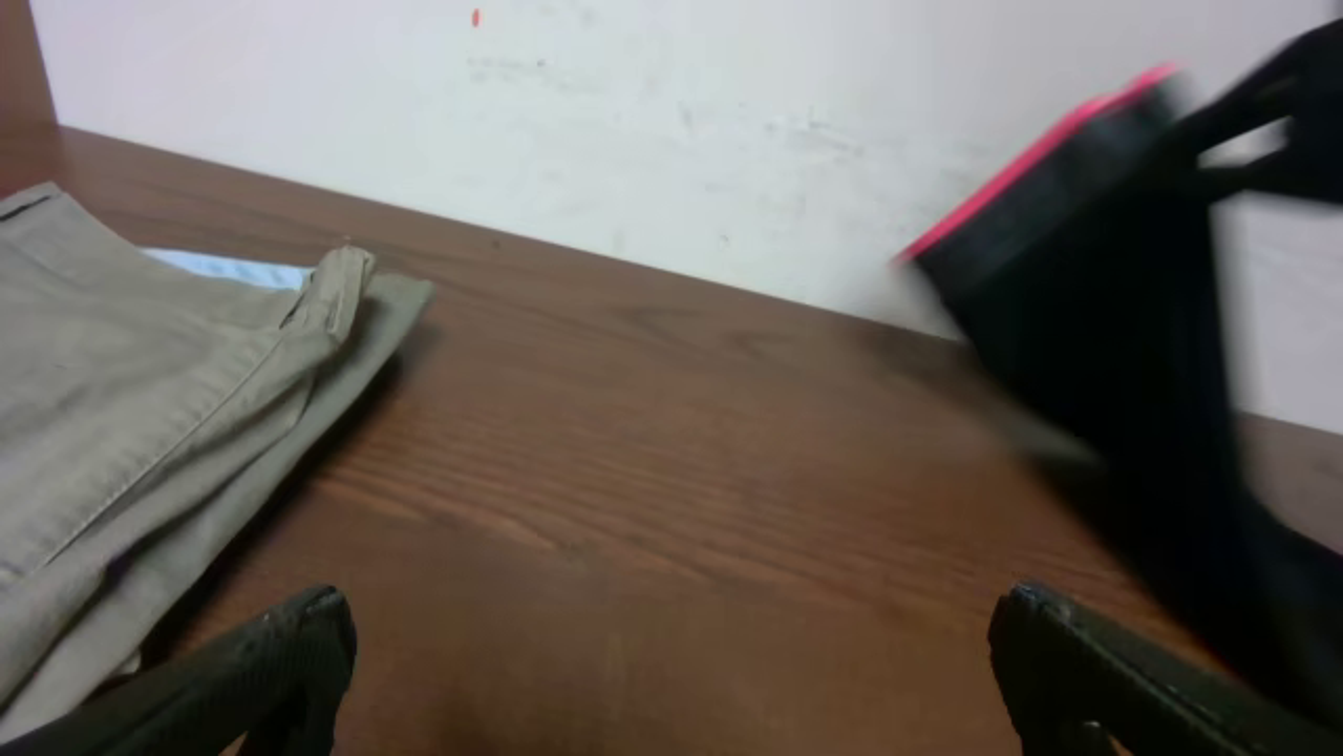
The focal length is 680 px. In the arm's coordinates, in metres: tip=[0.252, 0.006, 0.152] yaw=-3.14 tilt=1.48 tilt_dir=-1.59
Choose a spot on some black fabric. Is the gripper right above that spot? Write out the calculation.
Black fabric: at (1088, 307)
Going straight down, the gripper lands: below the picture
Offset right in the picture ≈ 0.240 m
Offset up in the picture ≈ 0.280 m
Picture right, in the arm's axes = (cos(yaw), sin(yaw)) = (cos(-3.14), sin(-3.14)) = (-1.000, -0.002)
Picture up, in the arm's axes = (-sin(yaw), cos(yaw)) = (0.002, -1.000)
Move = offset right × picture right + offset up × picture up = 0.240 × (-1.000, -0.002) + 0.280 × (0.002, -1.000) = (-0.239, -0.280) m
New position = tip + move = (0.252, 0.006) + (-0.239, -0.280) = (0.013, -0.274) m
Length of the move = √((-0.239)² + (-0.280)²) = 0.368 m
Lined up (within 0.02 m)? 0.368 ≥ 0.02, so no
